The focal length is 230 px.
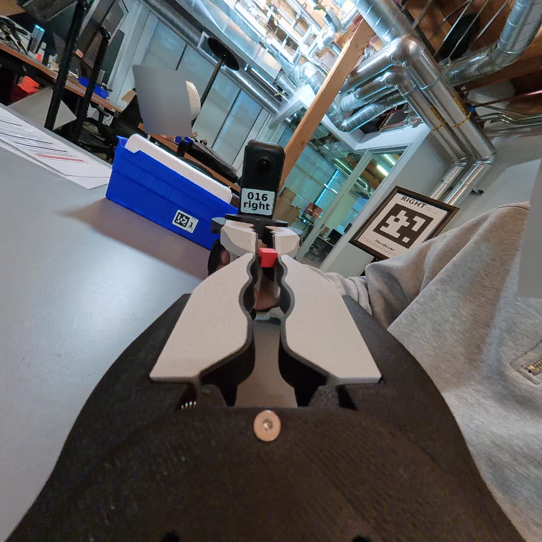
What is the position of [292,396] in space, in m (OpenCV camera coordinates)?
(0.023, 0.133, 0.240)

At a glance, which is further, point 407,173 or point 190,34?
point 190,34

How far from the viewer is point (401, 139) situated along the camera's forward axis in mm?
3157

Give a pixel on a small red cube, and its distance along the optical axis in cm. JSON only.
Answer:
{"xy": [267, 257], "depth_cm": 13.9}

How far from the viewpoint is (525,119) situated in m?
2.292

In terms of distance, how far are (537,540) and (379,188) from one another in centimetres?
342.3

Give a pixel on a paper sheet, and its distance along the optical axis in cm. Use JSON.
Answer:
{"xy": [44, 149], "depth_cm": 41.9}

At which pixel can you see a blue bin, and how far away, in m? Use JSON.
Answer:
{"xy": [152, 190], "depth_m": 0.396}

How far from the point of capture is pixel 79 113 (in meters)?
1.099

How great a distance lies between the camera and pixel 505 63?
69.85 inches

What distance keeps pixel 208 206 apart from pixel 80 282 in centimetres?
25.6

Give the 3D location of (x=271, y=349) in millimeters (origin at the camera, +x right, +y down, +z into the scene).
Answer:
(0, 100, 290)

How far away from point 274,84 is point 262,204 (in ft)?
19.577

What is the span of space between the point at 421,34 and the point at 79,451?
3704mm

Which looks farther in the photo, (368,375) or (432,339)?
(432,339)

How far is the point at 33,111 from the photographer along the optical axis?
86.20 inches

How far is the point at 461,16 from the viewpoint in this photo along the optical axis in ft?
6.975

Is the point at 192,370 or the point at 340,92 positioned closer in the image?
the point at 192,370

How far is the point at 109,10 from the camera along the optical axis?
0.962 meters

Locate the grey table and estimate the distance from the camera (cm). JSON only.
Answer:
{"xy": [73, 278], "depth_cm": 20.5}

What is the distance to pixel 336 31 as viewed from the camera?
2321 mm
